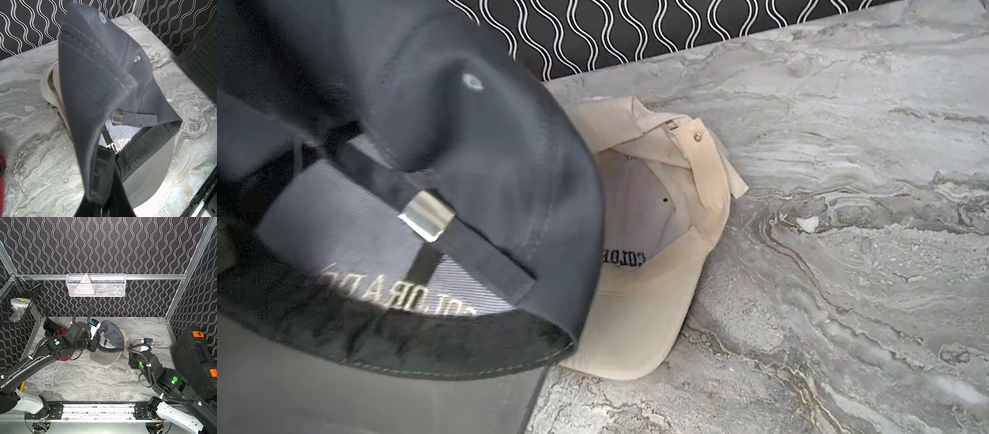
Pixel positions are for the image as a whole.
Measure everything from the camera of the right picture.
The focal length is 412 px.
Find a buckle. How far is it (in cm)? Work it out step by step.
Pixel: (426, 217)
Edges: (410, 201), (444, 229)
Apparent size = sqrt((444 - 410)**2 + (229 - 201)**2) = 44 px
True size ~ 2.4 cm
Distance from the camera = focal length * true size / apparent size = 412 * 2.4 / 44 = 22.5 cm
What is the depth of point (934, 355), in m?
0.339
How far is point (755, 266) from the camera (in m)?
0.420
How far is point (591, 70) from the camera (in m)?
0.683
